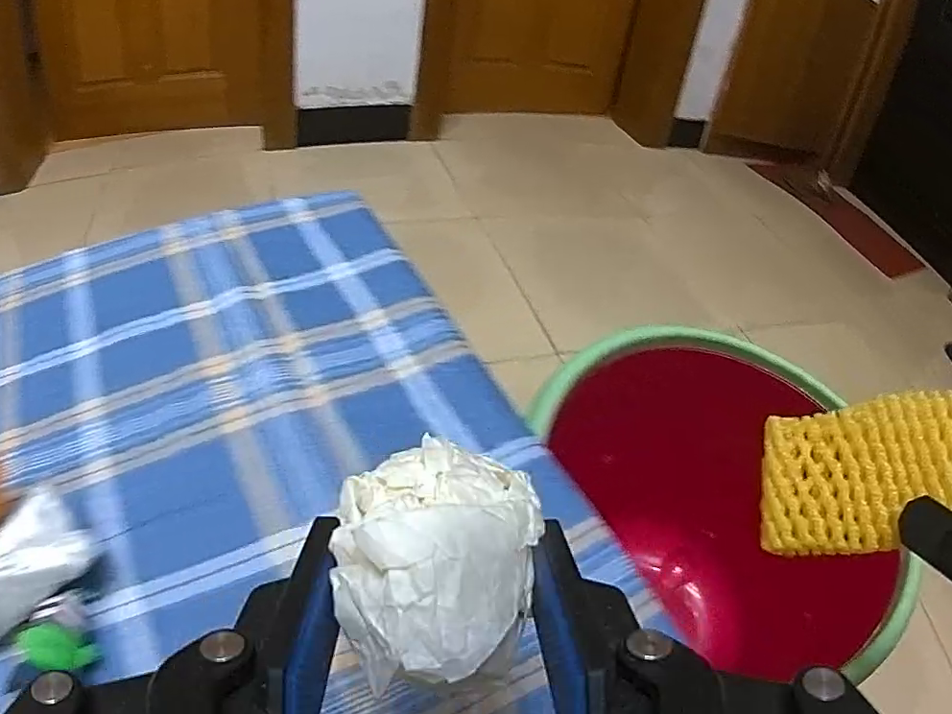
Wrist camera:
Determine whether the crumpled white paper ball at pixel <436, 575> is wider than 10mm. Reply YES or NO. YES.
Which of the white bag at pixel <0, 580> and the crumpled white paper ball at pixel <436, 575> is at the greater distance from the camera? The white bag.
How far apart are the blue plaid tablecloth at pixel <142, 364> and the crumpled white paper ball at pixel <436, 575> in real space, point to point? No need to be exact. 23cm.
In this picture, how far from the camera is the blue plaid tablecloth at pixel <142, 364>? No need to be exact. 27cm.
